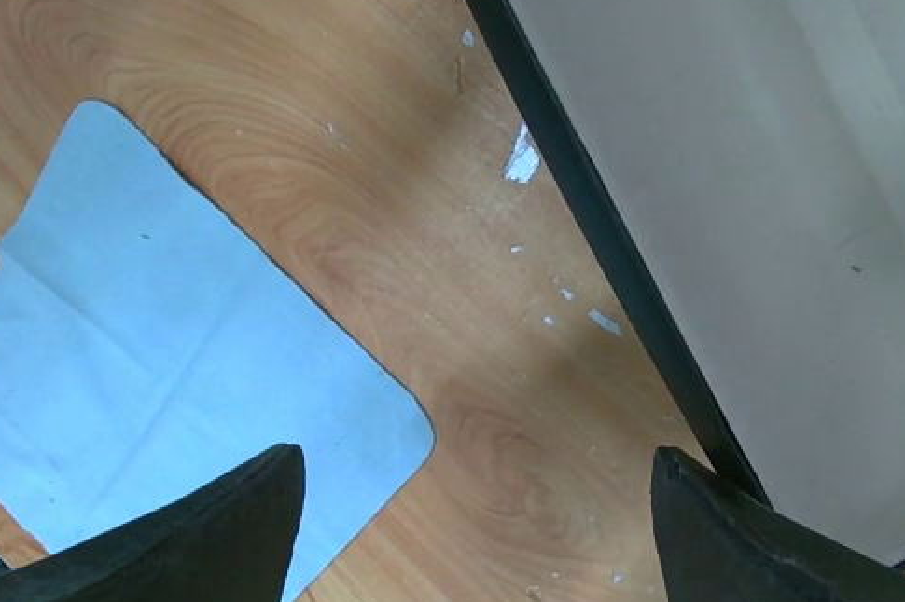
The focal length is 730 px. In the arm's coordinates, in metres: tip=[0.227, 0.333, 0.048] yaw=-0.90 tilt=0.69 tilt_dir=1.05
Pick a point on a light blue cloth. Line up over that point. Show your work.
Light blue cloth: pixel (135, 355)
Going straight down, the gripper lands at: (519, 418)
Error right in the picture ≈ -0.116 m
Error up in the picture ≈ 0.008 m
Picture right, in the arm's axes = (cos(yaw), sin(yaw)) = (cos(-0.90), sin(-0.90)) = (0.622, -0.783)
Picture up, in the arm's axes = (-sin(yaw), cos(yaw)) = (0.783, 0.622)
Move = error right · picture right + error up · picture up = -0.116 · (0.622, -0.783) + 0.008 · (0.783, 0.622) = (-0.066, 0.096) m
Target = tip + move = (0.227, 0.333) + (-0.066, 0.096) = (0.161, 0.429) m
Length of the move = √((-0.066)² + 0.096²) = 0.116 m
Already lined up (within 0.02 m)? 0.116 ≥ 0.02, so no
